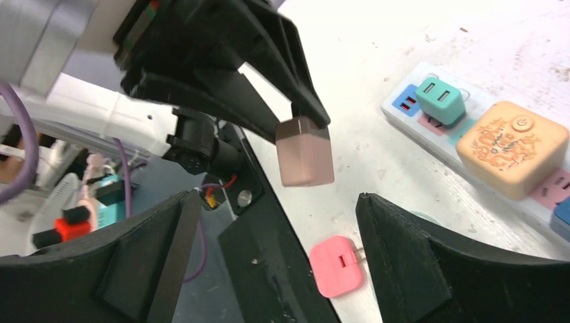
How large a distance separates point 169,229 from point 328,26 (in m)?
0.519

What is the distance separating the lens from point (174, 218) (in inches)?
4.64

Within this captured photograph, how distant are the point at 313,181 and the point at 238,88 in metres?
0.087

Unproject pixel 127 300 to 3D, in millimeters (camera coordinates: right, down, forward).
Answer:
(-44, 40, 82)

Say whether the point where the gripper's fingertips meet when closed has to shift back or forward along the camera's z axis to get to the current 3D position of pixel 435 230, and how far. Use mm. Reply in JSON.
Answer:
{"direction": "back", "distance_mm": 58}

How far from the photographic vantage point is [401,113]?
35.4 cm

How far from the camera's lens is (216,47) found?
0.186 meters

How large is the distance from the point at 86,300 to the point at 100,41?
13.3 centimetres

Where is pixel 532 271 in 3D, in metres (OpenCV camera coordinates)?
(0.040, 0.018, 0.046)

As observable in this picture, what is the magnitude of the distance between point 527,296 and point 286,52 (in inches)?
6.90

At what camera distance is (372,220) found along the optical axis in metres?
0.126

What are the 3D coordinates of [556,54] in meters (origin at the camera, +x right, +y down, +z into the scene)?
(0.288, -0.112, 0.304)

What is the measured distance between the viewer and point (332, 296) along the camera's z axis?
34.1 cm

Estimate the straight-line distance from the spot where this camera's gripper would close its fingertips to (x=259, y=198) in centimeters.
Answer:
34.0

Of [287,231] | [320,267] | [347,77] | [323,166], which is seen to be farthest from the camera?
[347,77]

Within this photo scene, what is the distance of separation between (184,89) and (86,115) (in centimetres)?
27.0

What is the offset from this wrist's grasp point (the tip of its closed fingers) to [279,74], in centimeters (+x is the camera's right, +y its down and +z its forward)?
(0.1, -7.0, 2.6)

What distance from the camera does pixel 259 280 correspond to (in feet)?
1.402

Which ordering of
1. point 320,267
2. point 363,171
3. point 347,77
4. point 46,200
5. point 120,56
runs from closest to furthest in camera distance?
1. point 120,56
2. point 320,267
3. point 363,171
4. point 347,77
5. point 46,200

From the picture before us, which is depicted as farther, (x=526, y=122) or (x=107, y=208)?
(x=107, y=208)

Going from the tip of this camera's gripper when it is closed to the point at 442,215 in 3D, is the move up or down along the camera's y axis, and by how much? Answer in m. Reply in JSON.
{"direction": "down", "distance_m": 0.041}

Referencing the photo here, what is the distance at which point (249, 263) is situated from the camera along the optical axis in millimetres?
450

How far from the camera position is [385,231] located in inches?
4.33

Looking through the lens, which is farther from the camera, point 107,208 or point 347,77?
point 107,208

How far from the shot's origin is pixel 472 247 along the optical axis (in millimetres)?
76

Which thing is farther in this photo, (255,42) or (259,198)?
(259,198)

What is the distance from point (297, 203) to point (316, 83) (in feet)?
0.688
